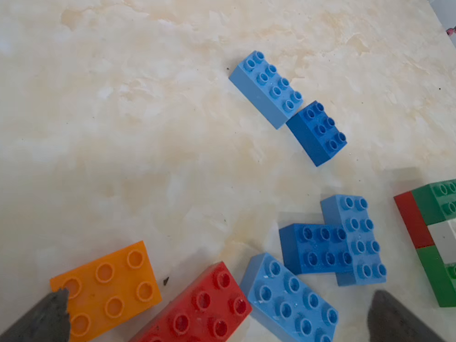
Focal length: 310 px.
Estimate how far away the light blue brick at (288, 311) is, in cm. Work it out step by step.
Real size ≈ 3.5 cm
Opposite edges: (271, 332), (308, 287)
Size in the image = √((308 - 271)² + (332 - 287)²) = 58 px
Distance from the camera = focal length × real size / size in the image = 310 × 3.5 / 58 = 18.7 cm
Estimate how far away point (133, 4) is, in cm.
26.9
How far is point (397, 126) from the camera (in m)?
0.36
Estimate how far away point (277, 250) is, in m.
0.23
